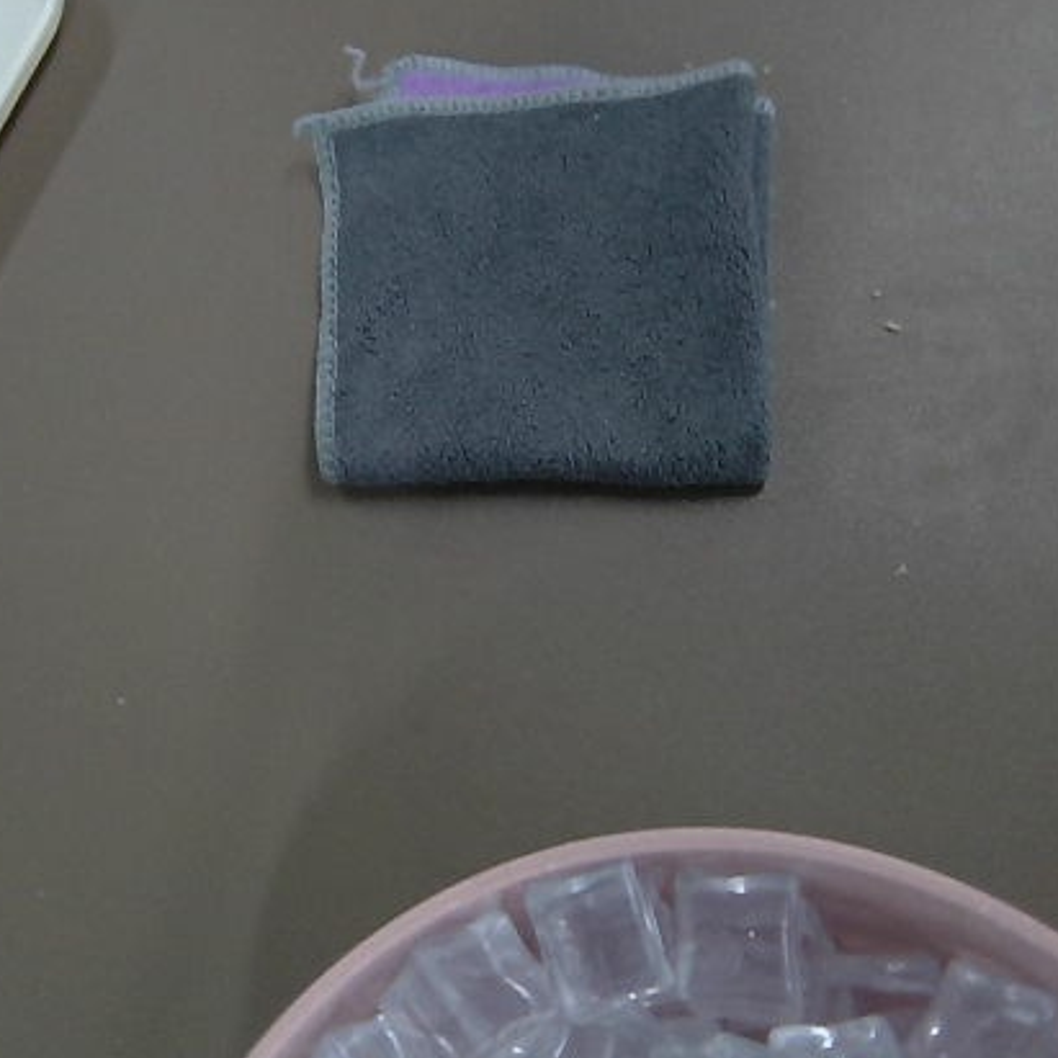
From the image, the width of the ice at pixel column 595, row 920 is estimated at 23 millimetres.
